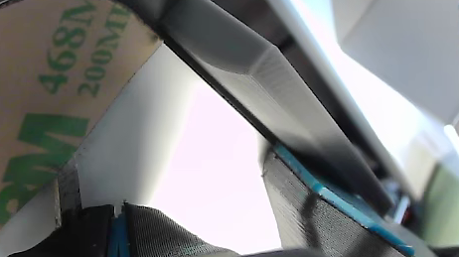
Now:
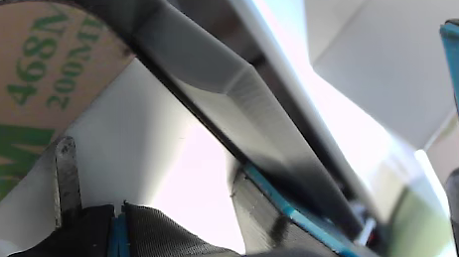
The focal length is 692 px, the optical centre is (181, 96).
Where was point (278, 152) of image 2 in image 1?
[306, 131]
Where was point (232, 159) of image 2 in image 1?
[263, 139]
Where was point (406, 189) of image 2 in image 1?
[438, 165]
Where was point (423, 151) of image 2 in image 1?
[452, 126]
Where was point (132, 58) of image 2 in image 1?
[160, 43]
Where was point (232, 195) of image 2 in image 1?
[263, 175]
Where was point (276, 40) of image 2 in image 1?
[303, 21]
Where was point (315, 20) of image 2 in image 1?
[341, 0]
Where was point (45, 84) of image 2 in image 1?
[75, 73]
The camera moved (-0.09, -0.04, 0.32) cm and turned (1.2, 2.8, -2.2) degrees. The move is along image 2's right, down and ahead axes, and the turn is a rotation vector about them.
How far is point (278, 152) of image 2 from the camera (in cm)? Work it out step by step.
In image 1: (306, 131)
Lens distortion: small
With the camera's turn undone = (306, 131) rotated by (-1.2, -2.8, 2.2) degrees = (270, 149)
Parallax in x = 270 − 278 = -8 px, too small to triangulate
Estimated depth ≈ 12.3 cm
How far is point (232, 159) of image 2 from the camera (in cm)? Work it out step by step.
In image 1: (263, 139)
Lens distortion: small
With the camera's turn undone = (263, 139) rotated by (-1.2, -2.8, 2.2) degrees = (227, 156)
Parallax in x = 227 − 232 = -5 px, too small to triangulate
Estimated depth ≈ 14.4 cm
